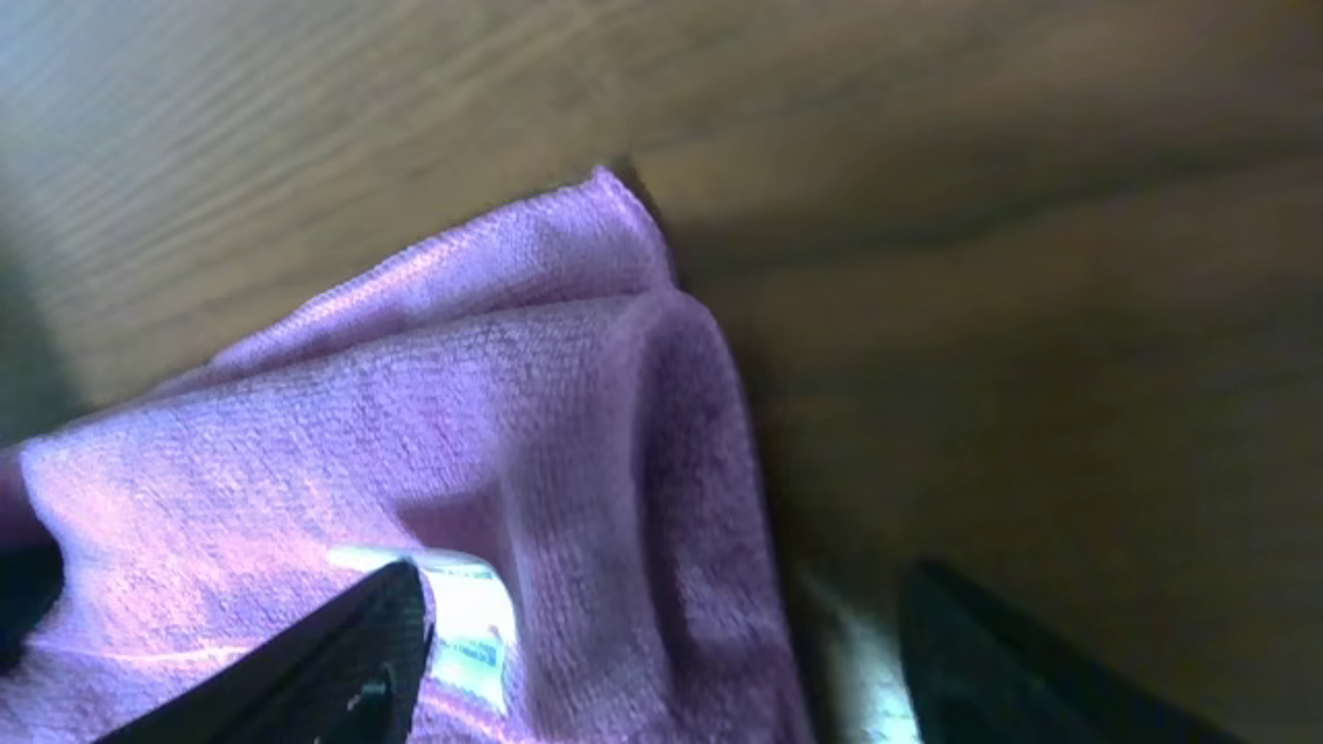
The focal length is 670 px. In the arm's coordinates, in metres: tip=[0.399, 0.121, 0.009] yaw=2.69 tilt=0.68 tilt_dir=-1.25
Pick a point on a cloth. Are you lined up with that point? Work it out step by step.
Cloth: at (484, 410)
Spot straight below the gripper: (688, 596)
Error right in the image ≈ -0.034 m
Error up in the image ≈ 0.028 m
Image right, in the arm's axes = (cos(yaw), sin(yaw)) = (cos(2.69), sin(2.69)) = (-0.900, 0.436)
Image up, in the arm's axes = (-sin(yaw), cos(yaw)) = (-0.436, -0.900)
Move = error right × image right + error up × image up = -0.034 × (-0.900, 0.436) + 0.028 × (-0.436, -0.900) = (0.018, -0.040) m
Target = tip + move = (0.399, 0.121) + (0.018, -0.040) = (0.417, 0.081) m
Length of the move = √(0.018² + (-0.040)²) = 0.044 m
Lined up (within 0.02 m)? 0.044 ≥ 0.02, so no
